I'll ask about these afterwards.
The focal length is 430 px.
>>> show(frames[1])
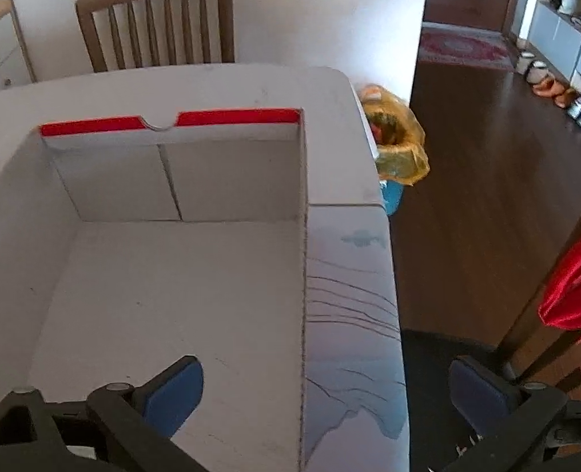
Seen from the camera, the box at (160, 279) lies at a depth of 12.6 inches.
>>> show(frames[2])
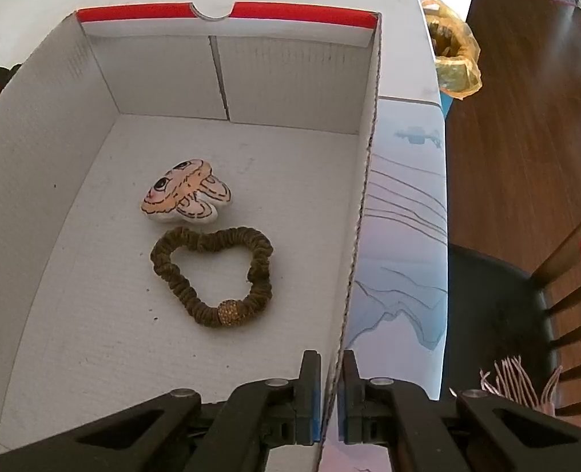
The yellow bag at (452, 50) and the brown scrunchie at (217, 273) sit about 46.2 inches from each other.
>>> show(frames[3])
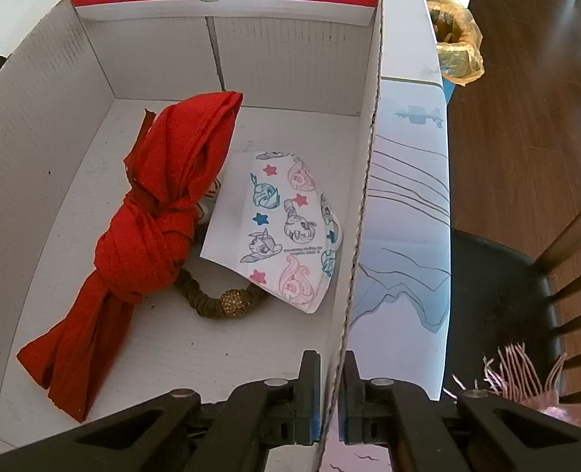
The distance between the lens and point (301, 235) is 9.5 inches.
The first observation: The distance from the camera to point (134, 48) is 45.1 inches.
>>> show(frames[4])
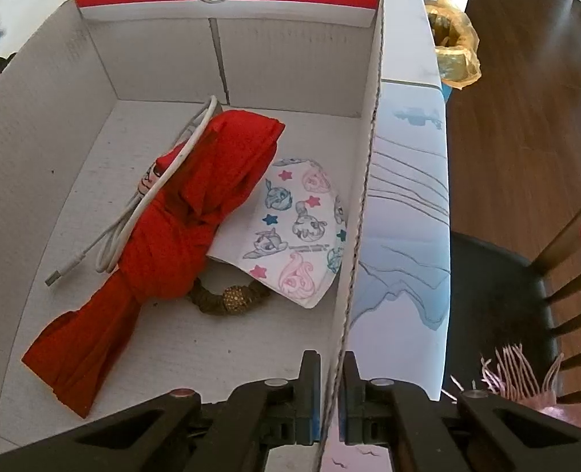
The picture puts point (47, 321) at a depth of 9.5 inches.
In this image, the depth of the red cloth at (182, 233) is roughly 8.5 inches.
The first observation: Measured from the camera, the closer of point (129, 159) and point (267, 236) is point (129, 159).
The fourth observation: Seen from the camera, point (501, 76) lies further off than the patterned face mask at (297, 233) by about 46.1 inches.
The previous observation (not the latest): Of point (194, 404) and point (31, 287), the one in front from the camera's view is point (194, 404).
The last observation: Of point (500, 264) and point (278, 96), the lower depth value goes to point (278, 96).
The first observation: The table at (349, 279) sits 12.4 inches from the camera.
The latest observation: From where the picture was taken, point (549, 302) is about 21.8 inches away.
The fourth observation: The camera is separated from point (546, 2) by 68.8 inches.
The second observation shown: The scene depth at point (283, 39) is 9.6 inches.
